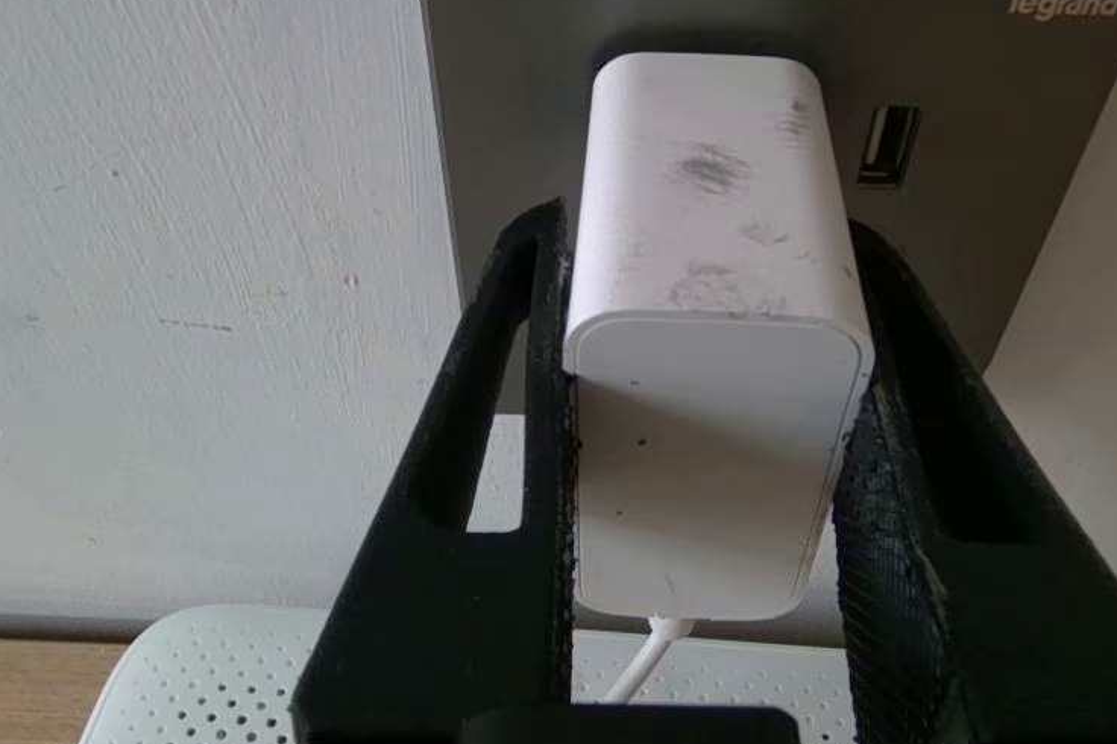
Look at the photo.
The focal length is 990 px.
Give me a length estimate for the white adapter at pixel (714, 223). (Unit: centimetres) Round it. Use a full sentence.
End to end, the white adapter at pixel (714, 223) spans about 7 centimetres.

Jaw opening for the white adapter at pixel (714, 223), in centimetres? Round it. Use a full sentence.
In reality, the white adapter at pixel (714, 223) is 3 centimetres wide.

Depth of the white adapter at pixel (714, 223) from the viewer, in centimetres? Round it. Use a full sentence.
The camera is separated from the white adapter at pixel (714, 223) by 10 centimetres.

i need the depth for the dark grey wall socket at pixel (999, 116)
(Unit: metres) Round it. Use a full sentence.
In this image, the depth of the dark grey wall socket at pixel (999, 116) is roughly 0.13 metres.

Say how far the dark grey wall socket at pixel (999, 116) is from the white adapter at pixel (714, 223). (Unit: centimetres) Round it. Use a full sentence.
The distance from the dark grey wall socket at pixel (999, 116) to the white adapter at pixel (714, 223) is 5 centimetres.

